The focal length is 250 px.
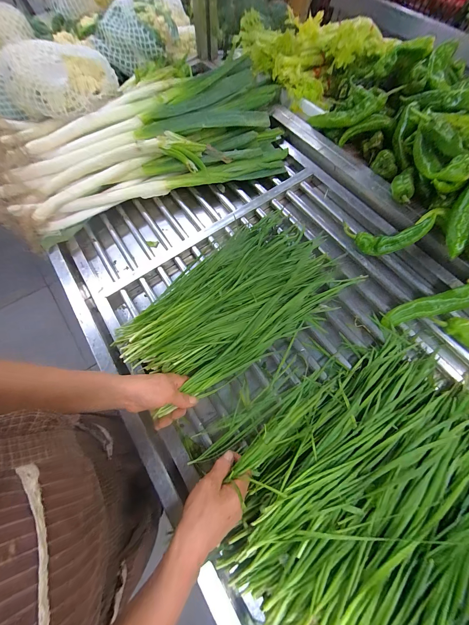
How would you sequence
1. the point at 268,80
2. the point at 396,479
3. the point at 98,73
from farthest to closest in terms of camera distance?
1. the point at 268,80
2. the point at 98,73
3. the point at 396,479

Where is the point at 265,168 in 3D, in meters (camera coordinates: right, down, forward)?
(0.080, -0.374, 0.638)

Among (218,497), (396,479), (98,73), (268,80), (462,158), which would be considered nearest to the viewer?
(218,497)

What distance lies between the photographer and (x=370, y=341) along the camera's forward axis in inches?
19.10

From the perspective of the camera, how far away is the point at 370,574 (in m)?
0.304

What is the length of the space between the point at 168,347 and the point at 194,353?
0.047 meters

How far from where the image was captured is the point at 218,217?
0.612m

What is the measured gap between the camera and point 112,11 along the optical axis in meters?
0.768

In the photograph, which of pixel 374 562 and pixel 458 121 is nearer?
pixel 374 562

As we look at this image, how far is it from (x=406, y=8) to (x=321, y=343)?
8.840 ft

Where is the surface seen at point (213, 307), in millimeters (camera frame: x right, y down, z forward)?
(-37, -10, 444)

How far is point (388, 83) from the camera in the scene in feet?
2.361

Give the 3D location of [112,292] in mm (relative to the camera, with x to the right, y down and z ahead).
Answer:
(-276, -45, 558)

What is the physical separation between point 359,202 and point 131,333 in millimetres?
588

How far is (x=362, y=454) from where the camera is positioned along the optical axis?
347mm

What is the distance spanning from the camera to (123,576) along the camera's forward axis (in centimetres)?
38.1

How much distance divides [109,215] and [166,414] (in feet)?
1.755

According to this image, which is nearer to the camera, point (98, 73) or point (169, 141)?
point (169, 141)

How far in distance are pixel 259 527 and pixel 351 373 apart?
0.272m

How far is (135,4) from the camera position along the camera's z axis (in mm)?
763

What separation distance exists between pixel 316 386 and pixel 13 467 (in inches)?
15.73

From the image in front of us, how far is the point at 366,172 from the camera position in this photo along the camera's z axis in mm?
596

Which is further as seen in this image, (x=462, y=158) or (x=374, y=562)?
(x=462, y=158)
